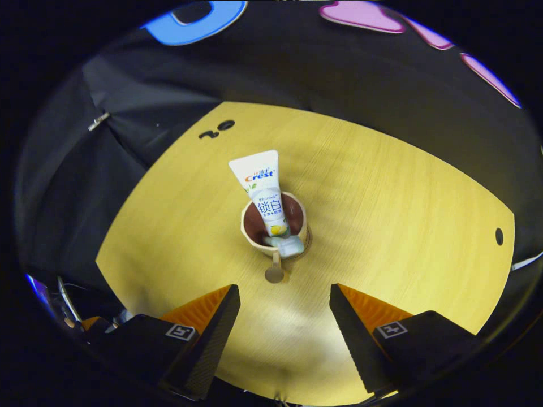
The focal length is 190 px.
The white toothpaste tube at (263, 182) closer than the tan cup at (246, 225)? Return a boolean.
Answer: True
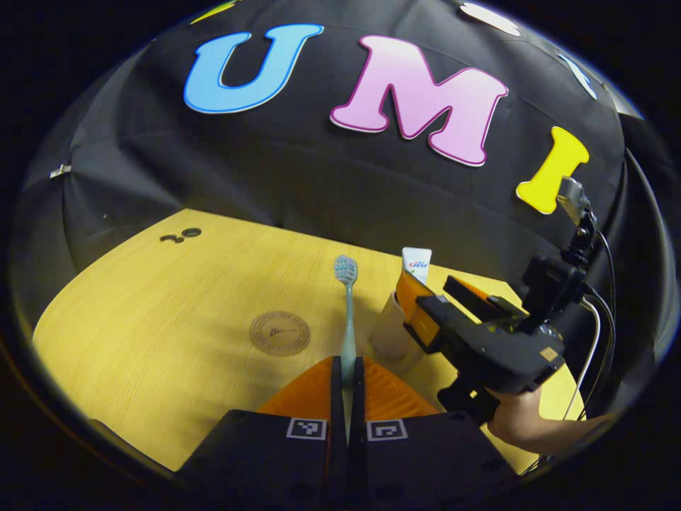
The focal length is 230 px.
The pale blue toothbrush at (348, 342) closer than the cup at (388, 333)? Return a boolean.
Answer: True
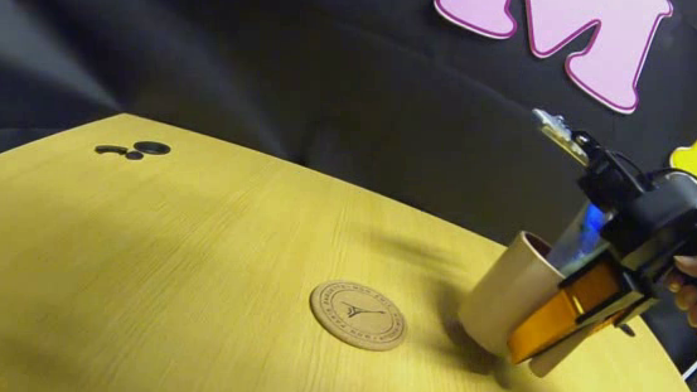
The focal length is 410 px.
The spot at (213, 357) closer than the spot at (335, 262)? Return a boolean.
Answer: True
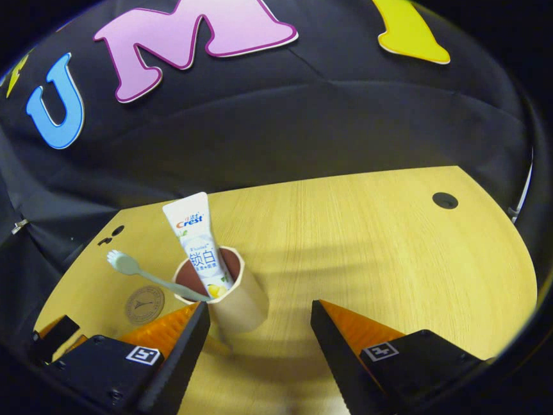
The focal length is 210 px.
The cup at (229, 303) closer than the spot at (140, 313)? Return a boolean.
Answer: True
